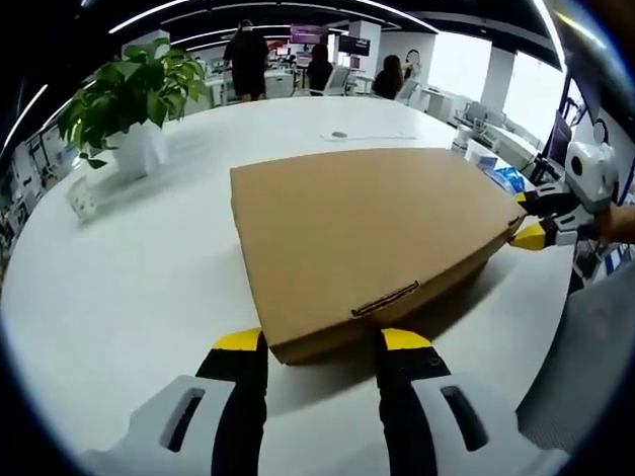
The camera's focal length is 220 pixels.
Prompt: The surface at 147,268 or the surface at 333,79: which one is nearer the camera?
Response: The surface at 147,268

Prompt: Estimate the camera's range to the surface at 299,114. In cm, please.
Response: 61.5 centimetres

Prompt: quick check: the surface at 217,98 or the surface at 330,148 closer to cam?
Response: The surface at 330,148

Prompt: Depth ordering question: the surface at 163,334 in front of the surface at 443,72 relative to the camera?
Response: Yes

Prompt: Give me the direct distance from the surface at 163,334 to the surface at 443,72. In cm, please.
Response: 620.1 centimetres

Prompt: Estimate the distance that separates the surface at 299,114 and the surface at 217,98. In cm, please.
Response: 267.2 centimetres

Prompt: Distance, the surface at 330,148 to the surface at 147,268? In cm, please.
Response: 39.7 centimetres

